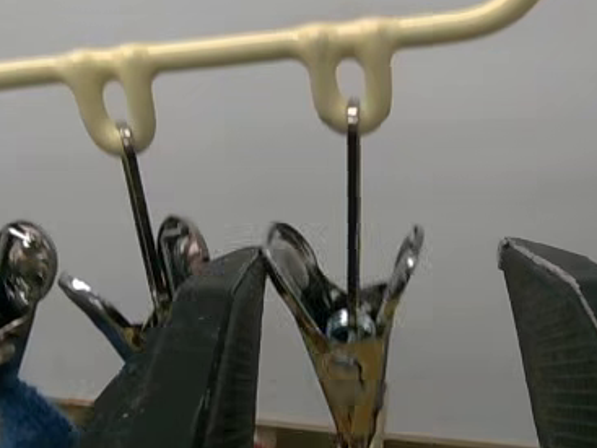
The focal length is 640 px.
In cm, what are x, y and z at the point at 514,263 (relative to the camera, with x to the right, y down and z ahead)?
(3.5, 0.6, 10.2)

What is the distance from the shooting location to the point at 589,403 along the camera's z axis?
73 mm

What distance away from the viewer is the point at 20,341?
19.4 centimetres

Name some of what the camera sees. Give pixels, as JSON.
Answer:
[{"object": "end clip", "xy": [353, 359]}]

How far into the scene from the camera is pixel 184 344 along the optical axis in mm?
74

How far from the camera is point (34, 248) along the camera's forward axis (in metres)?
0.184

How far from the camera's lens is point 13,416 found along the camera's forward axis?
191mm

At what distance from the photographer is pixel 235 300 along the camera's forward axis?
0.267ft

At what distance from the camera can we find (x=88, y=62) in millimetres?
151

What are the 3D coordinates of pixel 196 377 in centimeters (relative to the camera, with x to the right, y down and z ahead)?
(-1.1, 1.6, 6.9)

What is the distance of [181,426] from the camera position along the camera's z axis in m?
0.064
